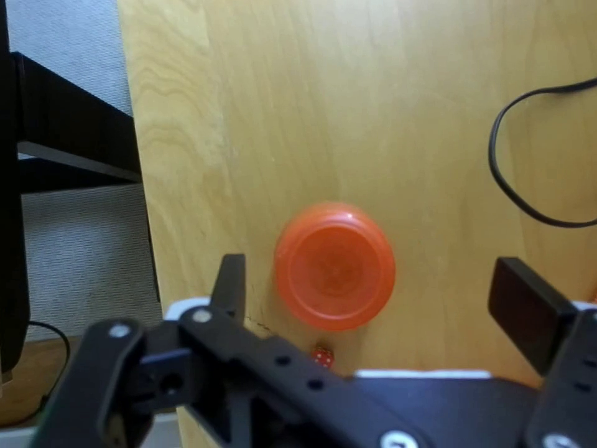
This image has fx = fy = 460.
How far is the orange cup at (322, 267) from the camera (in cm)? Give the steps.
Actual span ≈ 5.8 cm
Edge pixels: (273, 267), (395, 267)
Span in pixels = 395 - 273 = 122 px
Depth = focal length * actual span / span in pixels = 460 * 5.8 / 122 = 21.9 cm
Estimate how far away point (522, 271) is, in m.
0.142
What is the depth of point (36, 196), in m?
1.181
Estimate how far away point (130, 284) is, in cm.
116.7
